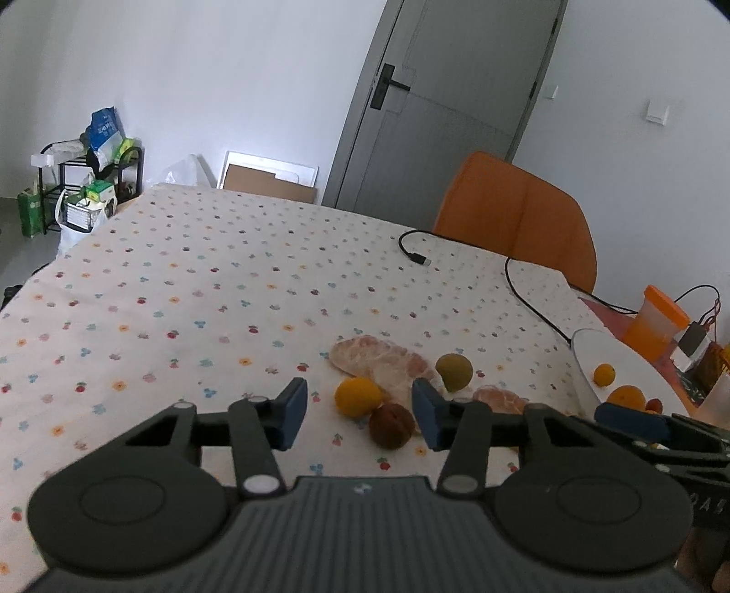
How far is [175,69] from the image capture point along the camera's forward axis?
1.143 meters

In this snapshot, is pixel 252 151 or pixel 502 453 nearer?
pixel 502 453

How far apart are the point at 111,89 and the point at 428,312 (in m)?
1.916

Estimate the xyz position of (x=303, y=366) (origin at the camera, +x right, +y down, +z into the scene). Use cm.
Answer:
(-3.8, 4.0, 21.3)

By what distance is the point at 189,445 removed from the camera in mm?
72

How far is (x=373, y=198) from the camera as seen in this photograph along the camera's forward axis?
64.76 inches

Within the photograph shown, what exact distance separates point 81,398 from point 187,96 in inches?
65.78

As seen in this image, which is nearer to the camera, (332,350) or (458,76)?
(332,350)

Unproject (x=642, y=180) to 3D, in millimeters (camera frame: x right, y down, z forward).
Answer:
(940, -417, 791)

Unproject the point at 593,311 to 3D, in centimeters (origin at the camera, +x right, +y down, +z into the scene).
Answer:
(41.4, 1.1, 50.7)

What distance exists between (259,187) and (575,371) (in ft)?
5.029

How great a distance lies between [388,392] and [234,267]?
172 millimetres

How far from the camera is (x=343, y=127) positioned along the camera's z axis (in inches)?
56.45

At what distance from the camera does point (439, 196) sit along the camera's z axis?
5.479 ft

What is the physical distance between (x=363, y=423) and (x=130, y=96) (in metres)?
1.883

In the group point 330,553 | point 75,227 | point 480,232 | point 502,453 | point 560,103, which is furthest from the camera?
point 560,103

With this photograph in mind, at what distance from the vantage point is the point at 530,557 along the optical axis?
1.48 inches

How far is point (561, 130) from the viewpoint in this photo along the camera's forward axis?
1.199 m

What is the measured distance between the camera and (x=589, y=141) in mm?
1037

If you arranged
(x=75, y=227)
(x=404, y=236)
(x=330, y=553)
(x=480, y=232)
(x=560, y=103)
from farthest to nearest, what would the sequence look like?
(x=560, y=103)
(x=75, y=227)
(x=480, y=232)
(x=404, y=236)
(x=330, y=553)

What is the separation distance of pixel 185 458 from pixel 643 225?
1.238 meters

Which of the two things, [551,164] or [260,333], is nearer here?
[260,333]

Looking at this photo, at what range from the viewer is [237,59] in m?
1.182
